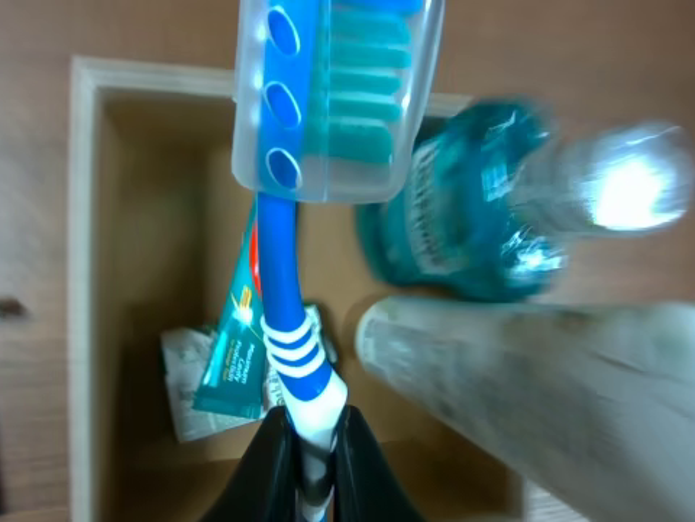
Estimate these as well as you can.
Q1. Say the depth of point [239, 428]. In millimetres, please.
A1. around 277 mm

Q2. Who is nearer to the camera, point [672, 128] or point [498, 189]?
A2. point [498, 189]

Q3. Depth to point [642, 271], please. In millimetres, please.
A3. around 383 mm

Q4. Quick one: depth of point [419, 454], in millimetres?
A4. around 293 mm

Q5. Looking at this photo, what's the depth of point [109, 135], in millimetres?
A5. around 188 mm

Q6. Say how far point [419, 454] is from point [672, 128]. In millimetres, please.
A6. around 331 mm

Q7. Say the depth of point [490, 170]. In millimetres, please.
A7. around 176 mm

